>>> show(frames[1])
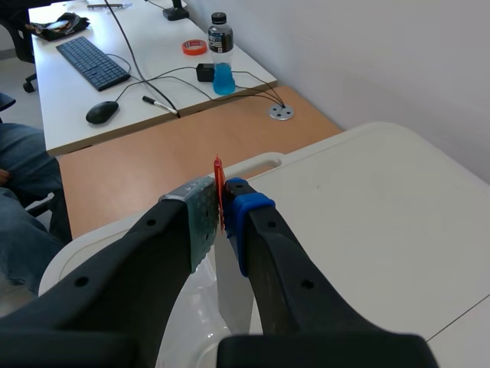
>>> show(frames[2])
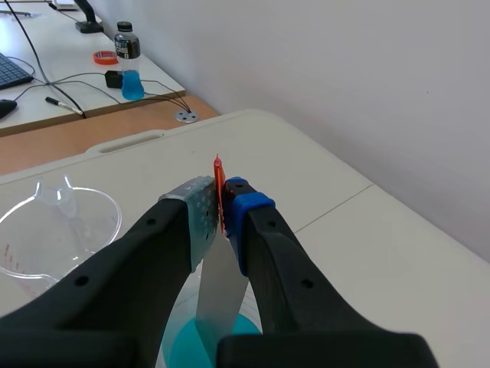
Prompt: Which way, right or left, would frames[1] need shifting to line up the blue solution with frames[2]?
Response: Left

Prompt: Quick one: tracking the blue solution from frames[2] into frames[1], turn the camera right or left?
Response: Right

